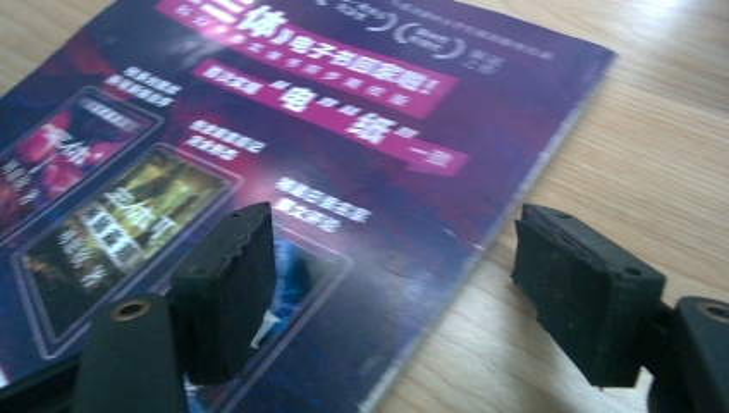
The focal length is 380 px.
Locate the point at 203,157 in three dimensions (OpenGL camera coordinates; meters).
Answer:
(-0.055, 0.017, -0.128)

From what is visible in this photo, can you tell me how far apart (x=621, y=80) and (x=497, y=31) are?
0.05 metres

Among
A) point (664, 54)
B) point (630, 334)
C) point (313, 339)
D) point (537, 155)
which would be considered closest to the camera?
point (630, 334)

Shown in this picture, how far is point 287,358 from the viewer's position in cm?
9.1

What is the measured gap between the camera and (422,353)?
9.6 centimetres

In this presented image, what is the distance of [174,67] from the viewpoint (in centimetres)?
15.1

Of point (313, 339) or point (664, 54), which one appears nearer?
point (313, 339)

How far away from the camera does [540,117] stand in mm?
121

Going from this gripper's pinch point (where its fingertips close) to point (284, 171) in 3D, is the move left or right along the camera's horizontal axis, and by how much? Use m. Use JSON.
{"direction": "left", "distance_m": 0.034}

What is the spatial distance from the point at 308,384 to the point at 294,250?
0.04m

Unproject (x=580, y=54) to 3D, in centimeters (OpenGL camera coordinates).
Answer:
(7.8, 5.5, -13.4)

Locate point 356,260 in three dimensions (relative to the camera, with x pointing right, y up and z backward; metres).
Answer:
(-0.002, -0.015, -0.102)

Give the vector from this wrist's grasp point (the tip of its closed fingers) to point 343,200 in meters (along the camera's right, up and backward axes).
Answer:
(-0.015, 0.008, -0.001)

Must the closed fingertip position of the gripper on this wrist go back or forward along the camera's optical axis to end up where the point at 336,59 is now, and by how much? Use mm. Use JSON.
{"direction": "forward", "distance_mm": 34}

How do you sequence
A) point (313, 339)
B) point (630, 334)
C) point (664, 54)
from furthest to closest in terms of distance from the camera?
point (664, 54) > point (313, 339) > point (630, 334)

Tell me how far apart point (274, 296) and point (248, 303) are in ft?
0.09

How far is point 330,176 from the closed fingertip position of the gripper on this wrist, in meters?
0.03

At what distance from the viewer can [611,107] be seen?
5.15 inches

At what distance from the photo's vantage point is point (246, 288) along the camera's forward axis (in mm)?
73

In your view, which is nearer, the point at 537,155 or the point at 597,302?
the point at 597,302

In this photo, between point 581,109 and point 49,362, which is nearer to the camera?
point 49,362

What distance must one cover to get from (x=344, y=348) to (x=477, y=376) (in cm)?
3.4

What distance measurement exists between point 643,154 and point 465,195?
0.06 m

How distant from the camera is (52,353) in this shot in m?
0.10

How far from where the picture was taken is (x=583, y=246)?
0.221 feet

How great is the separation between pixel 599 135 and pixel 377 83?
78mm

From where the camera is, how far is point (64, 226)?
0.393 ft
